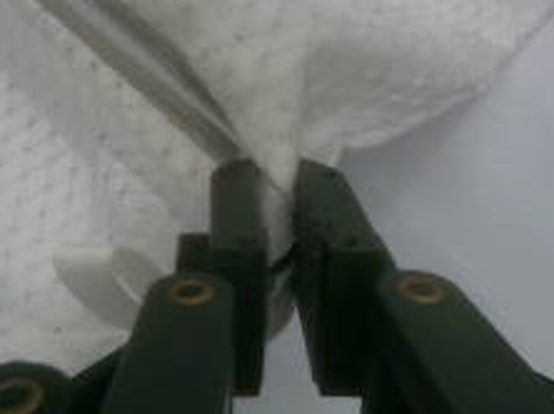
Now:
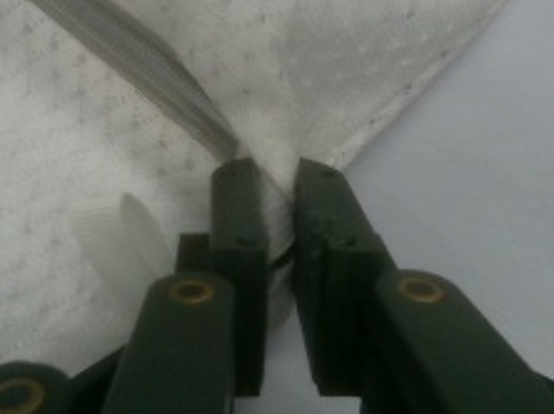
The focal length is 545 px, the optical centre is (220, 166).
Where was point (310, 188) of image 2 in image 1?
on the gripper
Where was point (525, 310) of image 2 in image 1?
out of view
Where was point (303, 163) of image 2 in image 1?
on the gripper
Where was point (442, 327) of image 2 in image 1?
on the gripper
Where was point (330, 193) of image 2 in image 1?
on the gripper
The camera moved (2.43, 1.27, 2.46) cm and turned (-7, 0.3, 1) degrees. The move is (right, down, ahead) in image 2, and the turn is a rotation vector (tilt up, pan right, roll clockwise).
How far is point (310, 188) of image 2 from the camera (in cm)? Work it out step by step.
Same point in image 1: it moves with the camera, so can't triangulate
Depth ≈ 9.2 cm
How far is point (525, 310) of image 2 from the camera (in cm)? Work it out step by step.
Same point in image 1: out of view, so can't triangulate
Depth ≈ 13.8 cm
